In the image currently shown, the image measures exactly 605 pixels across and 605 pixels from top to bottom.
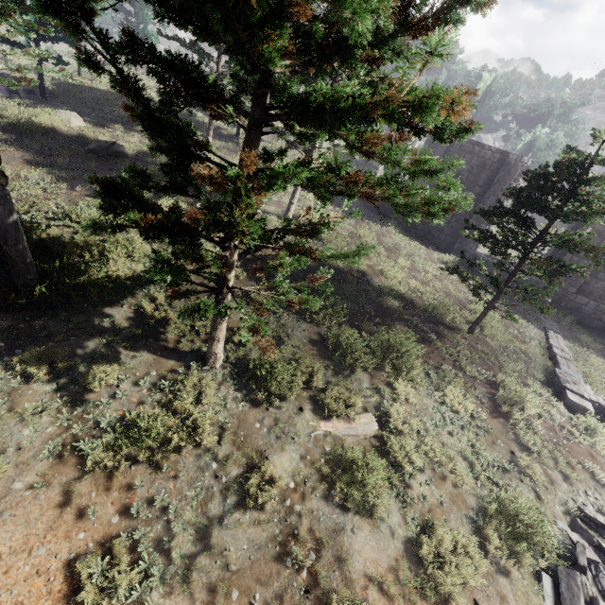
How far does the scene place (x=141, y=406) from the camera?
596 cm

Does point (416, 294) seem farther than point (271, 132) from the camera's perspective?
Yes

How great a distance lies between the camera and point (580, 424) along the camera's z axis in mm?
10539

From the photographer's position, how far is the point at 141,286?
8.73 metres

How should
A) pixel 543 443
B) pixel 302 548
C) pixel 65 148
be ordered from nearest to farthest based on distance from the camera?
1. pixel 302 548
2. pixel 543 443
3. pixel 65 148

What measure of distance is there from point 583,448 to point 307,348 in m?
9.36

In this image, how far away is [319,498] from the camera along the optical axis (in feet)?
18.9

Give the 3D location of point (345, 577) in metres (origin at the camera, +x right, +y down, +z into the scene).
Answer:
(0.70, 4.46, 4.91)

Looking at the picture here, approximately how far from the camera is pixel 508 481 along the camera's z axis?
26.0 ft

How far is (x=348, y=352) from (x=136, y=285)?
21.1ft

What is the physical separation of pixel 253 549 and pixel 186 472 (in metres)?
1.73

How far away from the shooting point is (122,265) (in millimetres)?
9039

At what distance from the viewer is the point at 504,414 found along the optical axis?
380 inches

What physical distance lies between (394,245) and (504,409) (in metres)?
10.4

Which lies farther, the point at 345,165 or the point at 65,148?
the point at 65,148

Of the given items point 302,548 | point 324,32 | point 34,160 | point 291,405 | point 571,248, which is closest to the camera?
point 324,32

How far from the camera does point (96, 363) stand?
257 inches

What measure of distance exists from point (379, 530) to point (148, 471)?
173 inches

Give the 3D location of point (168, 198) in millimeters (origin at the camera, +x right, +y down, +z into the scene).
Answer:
(-6084, -4751, 13758)

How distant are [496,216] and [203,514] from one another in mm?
12067

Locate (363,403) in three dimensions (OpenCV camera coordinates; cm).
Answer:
(163, 269, 808)

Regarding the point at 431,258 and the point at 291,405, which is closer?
the point at 291,405

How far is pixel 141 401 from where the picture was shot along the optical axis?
6.30 metres
